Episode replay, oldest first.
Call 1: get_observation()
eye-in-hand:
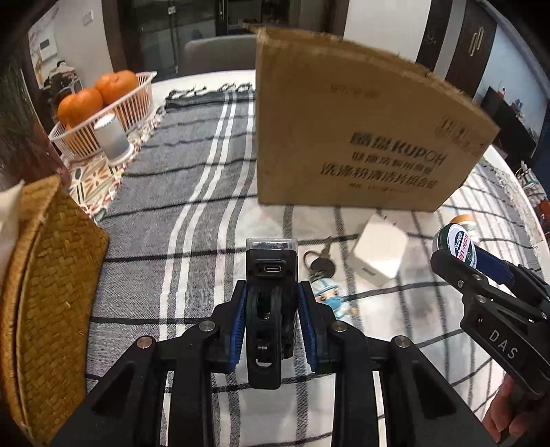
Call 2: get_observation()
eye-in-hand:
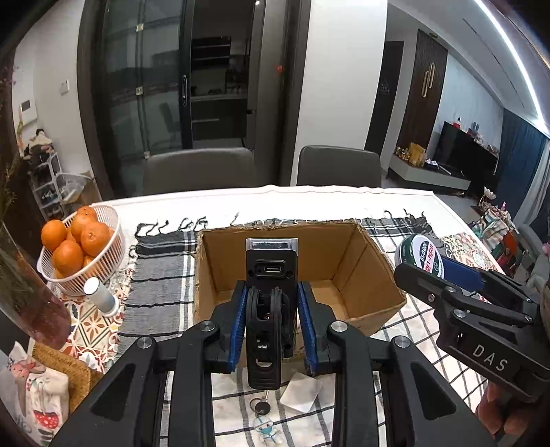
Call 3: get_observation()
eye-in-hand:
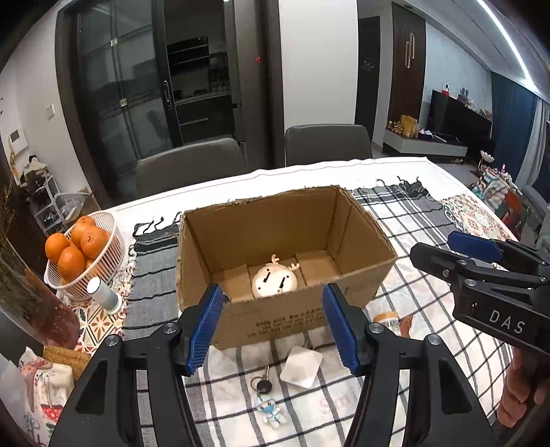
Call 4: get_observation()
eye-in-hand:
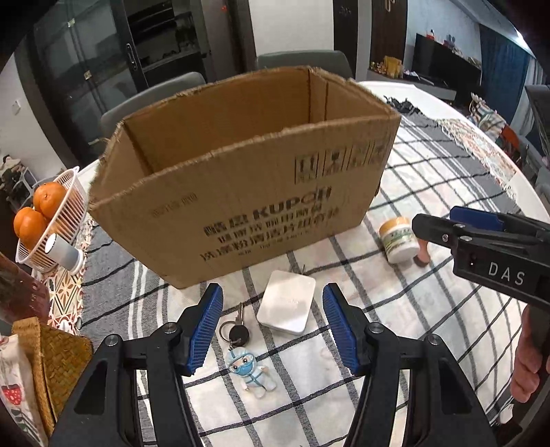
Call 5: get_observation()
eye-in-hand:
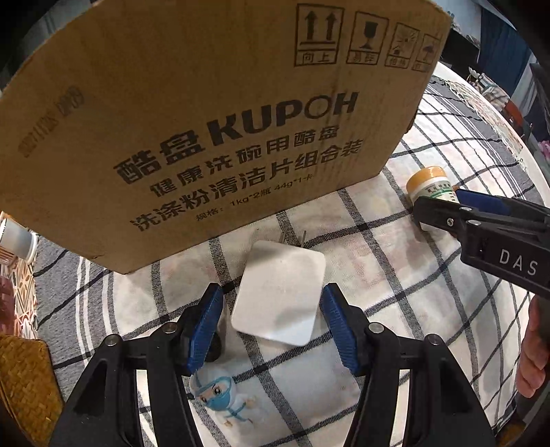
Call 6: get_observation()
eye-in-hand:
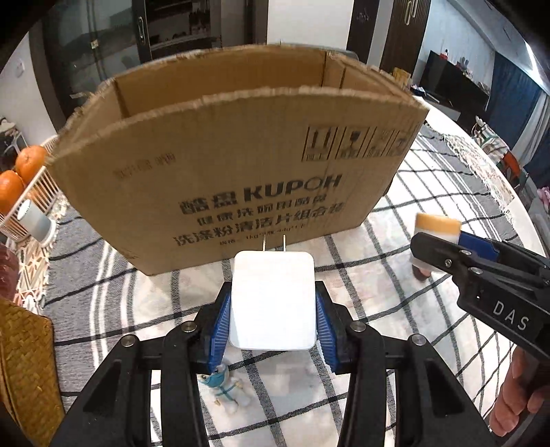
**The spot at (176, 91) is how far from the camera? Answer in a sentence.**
The camera is 6.3 in from the spot at (176, 91).

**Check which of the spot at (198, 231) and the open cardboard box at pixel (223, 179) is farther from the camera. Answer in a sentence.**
The spot at (198, 231) is the more distant one.

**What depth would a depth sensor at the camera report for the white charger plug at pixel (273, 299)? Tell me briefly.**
Around 4.0 in.

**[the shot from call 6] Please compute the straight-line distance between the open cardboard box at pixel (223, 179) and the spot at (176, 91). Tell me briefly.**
Looks like 5.7 in.

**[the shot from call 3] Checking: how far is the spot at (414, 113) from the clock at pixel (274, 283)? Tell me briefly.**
127.7 in

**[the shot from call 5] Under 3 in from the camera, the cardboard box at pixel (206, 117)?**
Yes

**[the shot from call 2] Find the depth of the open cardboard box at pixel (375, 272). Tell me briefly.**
10.5 in.

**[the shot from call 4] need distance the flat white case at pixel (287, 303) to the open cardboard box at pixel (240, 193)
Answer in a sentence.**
I'd say 4.2 in.

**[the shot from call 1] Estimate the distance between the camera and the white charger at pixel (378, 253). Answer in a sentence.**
It's 6.3 in away.

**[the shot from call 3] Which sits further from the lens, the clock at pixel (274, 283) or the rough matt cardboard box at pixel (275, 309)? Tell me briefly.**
The clock, I'd say.

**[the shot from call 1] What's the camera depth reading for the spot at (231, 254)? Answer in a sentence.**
It's roughly 7.1 in from the lens.

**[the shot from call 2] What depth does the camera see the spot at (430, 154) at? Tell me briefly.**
Estimated at 93.5 in.

